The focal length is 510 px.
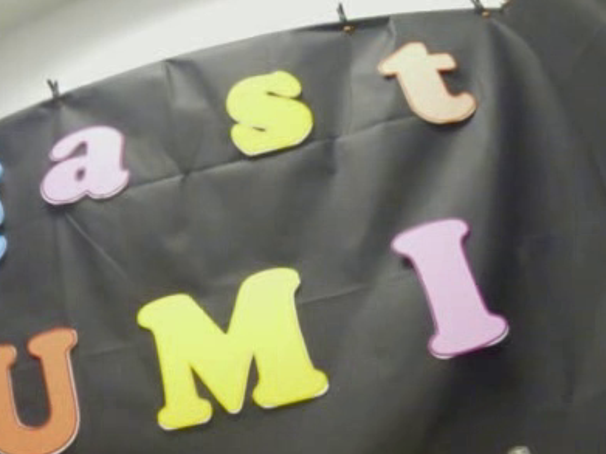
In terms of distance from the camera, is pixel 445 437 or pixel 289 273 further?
pixel 289 273

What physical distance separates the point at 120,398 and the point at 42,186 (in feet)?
2.080

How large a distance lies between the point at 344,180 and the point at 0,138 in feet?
3.145

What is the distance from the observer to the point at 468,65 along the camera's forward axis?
1.181 m

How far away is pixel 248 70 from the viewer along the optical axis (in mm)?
1234

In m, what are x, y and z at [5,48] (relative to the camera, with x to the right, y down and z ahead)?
(-1.308, -1.008, 1.806)

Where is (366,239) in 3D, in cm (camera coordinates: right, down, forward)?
(13.1, 2.7, 102.0)

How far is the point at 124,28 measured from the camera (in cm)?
171.8

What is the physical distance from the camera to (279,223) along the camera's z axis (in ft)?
3.476

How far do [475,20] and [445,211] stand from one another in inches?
28.37

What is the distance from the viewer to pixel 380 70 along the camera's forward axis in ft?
3.922

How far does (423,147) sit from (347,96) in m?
0.239

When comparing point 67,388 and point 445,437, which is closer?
point 445,437

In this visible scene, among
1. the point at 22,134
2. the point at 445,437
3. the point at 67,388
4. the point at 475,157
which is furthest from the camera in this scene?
the point at 22,134

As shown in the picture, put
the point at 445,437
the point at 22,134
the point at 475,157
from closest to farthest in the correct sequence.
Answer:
the point at 445,437
the point at 475,157
the point at 22,134

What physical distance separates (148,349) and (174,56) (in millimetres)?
885

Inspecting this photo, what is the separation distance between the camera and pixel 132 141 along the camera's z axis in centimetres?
117.0

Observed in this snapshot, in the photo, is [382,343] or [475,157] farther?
[475,157]

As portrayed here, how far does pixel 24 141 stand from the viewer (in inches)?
46.83

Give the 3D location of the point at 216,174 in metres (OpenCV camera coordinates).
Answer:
(-0.195, -0.141, 1.116)

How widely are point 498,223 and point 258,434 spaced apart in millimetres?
694

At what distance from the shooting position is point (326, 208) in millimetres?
1067

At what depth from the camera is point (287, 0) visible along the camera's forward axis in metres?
1.627
